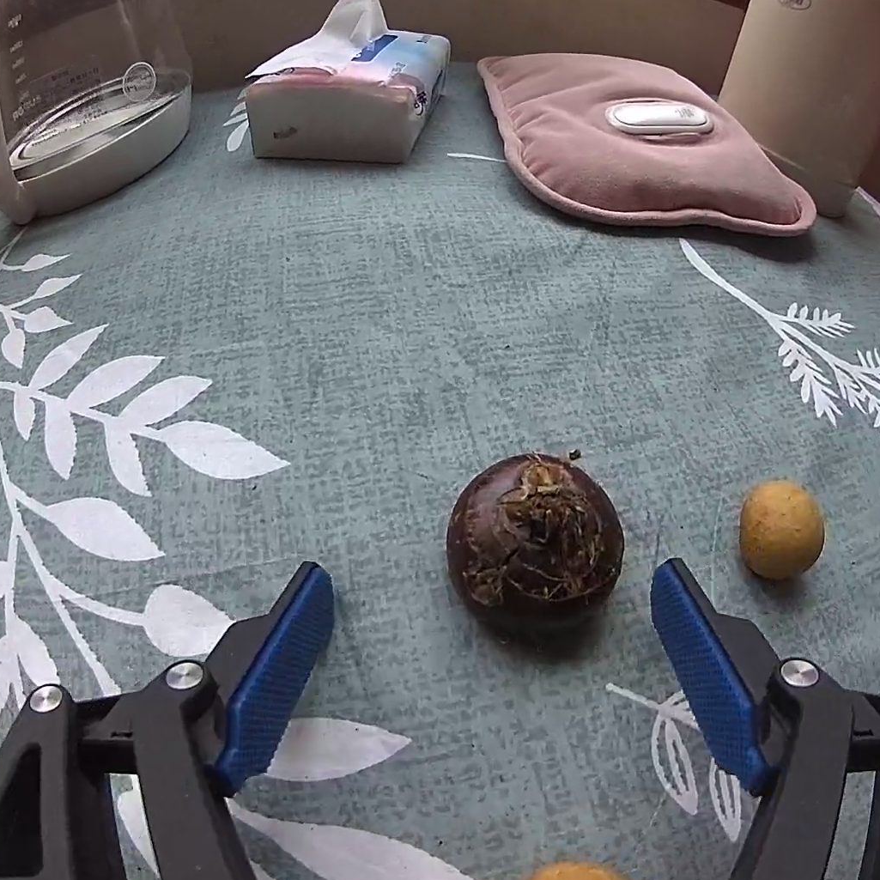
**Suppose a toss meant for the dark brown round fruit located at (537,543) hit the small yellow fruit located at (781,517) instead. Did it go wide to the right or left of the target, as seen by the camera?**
Right.

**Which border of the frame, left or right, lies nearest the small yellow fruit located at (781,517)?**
Right.

